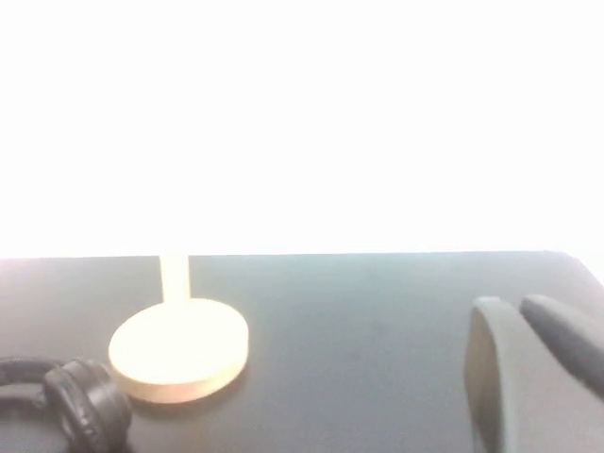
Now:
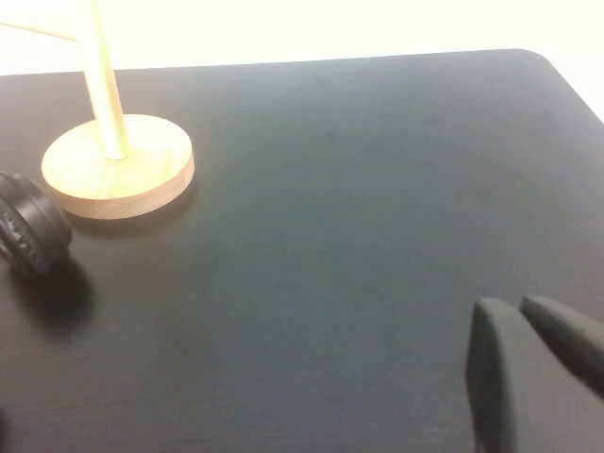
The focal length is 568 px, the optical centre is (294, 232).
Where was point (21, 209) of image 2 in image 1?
[91, 395]
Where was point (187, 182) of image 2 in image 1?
[239, 367]
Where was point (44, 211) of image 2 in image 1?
[111, 396]
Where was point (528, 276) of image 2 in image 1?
out of view
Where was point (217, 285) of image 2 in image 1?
out of view
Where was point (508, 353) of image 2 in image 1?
on the gripper
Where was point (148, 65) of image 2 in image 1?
[212, 251]
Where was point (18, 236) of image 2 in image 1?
[85, 422]
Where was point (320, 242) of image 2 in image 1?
[367, 438]
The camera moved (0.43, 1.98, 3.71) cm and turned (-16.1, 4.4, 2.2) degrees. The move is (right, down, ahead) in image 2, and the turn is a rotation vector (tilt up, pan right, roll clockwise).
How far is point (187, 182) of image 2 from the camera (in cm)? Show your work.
In image 1: (239, 367)
Lens distortion: small
With the camera's turn undone = (239, 367) rotated by (16.1, -4.4, -2.2) degrees = (198, 208)
Parallax in y = 208 - 182 = 26 px
Pixels from centre = 208 - 232 = -24 px
Depth = (focal length * move down - pixels from centre * move ahead) / parallax = (568 * 1.98 - (-24) * 3.71) / 26 = (1124.64 - (-89.04)) / 26 = 1213.68 / 26 = 46.7 cm
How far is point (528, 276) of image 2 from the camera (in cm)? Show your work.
In image 1: out of view, so can't triangulate
Depth ≈ 39.3 cm
